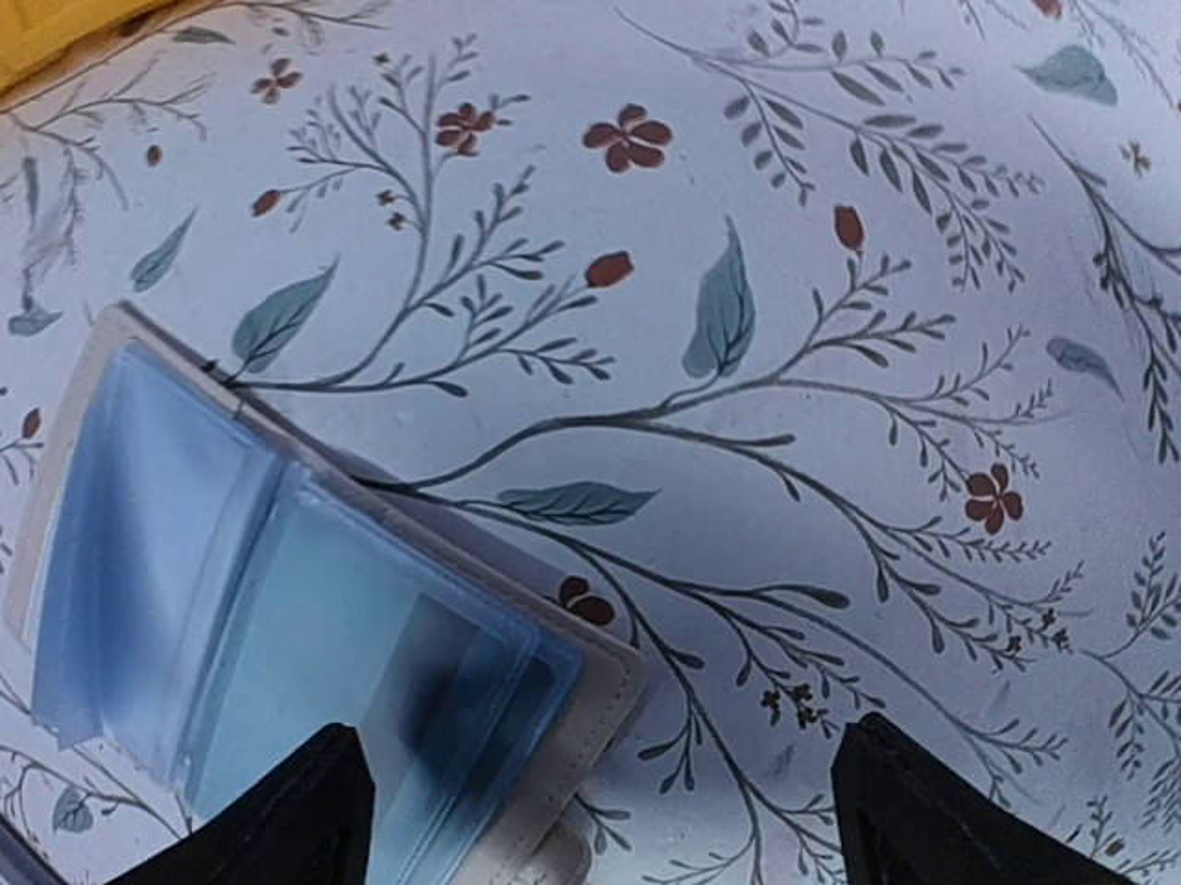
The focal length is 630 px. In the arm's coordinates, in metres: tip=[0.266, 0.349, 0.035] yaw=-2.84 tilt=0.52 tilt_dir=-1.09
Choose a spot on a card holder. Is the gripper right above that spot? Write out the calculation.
Card holder: pixel (486, 802)
Going straight down, the gripper lands at: (611, 717)
Offset right in the image: about -0.026 m
Offset up in the image: about -0.021 m
Image right, in the arm's axes = (cos(yaw), sin(yaw)) = (cos(-2.84), sin(-2.84)) = (-0.955, -0.297)
Image up, in the arm's axes = (-sin(yaw), cos(yaw)) = (0.297, -0.955)
Move = offset right * image right + offset up * image up = -0.026 * (-0.955, -0.297) + (-0.021) * (0.297, -0.955) = (0.019, 0.028) m
New position = tip + move = (0.266, 0.349) + (0.019, 0.028) = (0.285, 0.377) m
Length of the move = sqrt(0.019^2 + 0.028^2) = 0.034 m
Lined up (within 0.02 m)? 0.034 >= 0.02, so no
